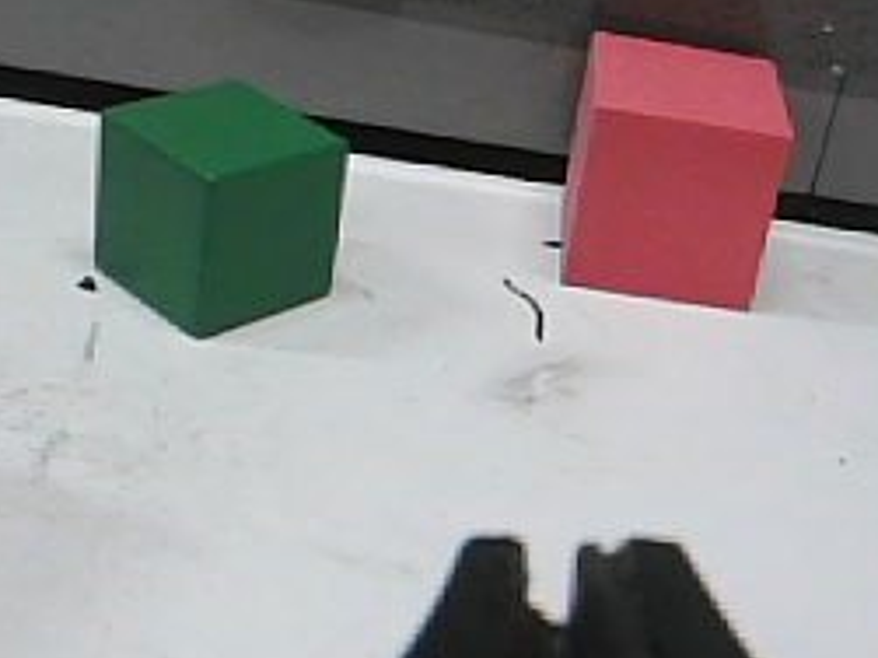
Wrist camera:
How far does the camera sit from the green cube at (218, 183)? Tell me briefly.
The green cube at (218, 183) is at a depth of 0.437m.
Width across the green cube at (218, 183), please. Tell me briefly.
Width-wise, the green cube at (218, 183) comes in at 0.063m.
